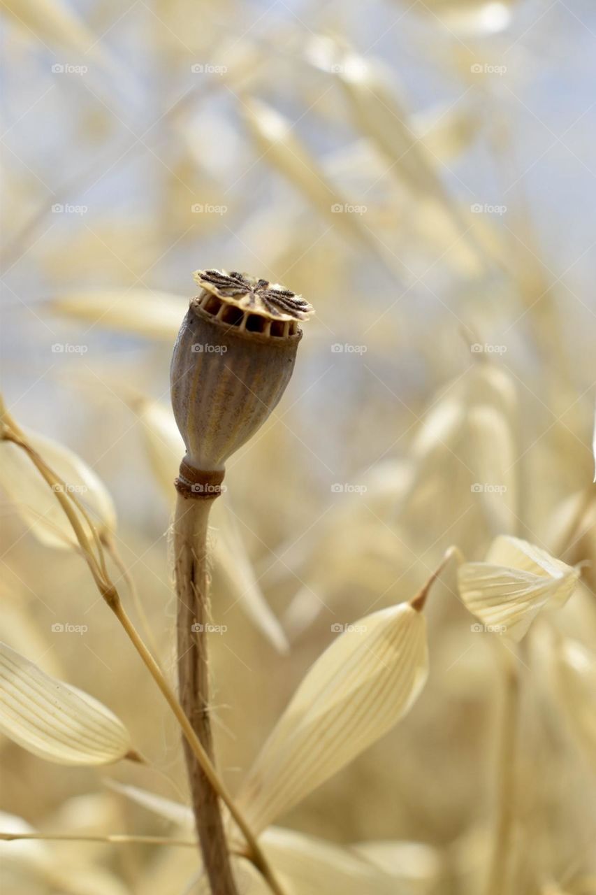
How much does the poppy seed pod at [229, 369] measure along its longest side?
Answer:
It comes to about 1.8 cm.
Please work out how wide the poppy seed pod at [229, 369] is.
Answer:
Probably around 0.9 cm.
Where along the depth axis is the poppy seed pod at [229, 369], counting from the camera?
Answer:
I'd estimate 9.9 cm.
